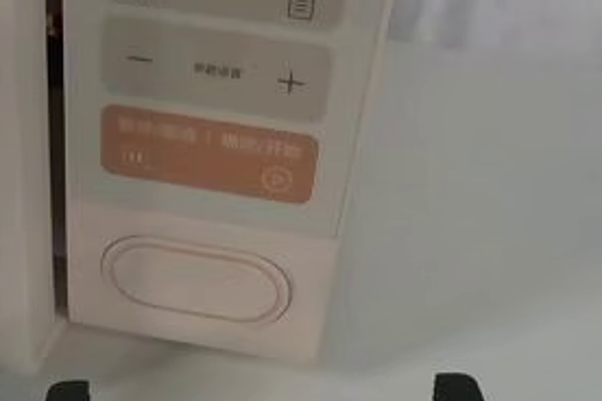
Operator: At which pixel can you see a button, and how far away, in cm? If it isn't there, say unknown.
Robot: (195, 280), 26.1 centimetres
